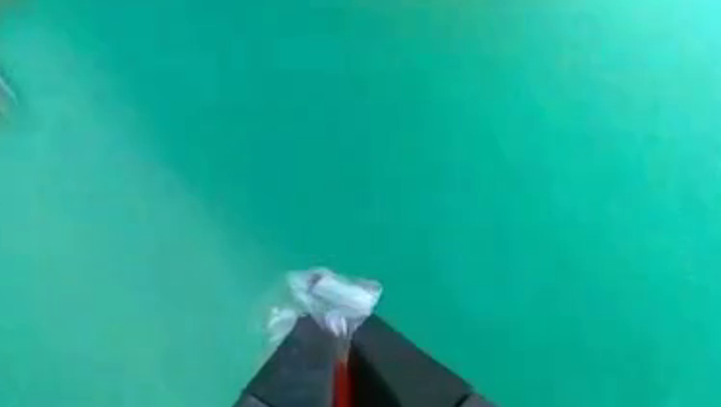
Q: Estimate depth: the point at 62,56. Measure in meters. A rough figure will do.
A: 0.25 m, roughly.
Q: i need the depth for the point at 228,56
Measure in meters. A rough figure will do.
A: About 0.24 m from the camera.
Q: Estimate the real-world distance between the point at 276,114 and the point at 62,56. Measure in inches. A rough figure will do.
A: Roughly 4 in.
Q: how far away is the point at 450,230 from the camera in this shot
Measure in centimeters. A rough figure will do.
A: Around 22 cm.
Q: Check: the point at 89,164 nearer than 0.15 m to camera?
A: no
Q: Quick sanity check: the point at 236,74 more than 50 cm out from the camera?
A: no
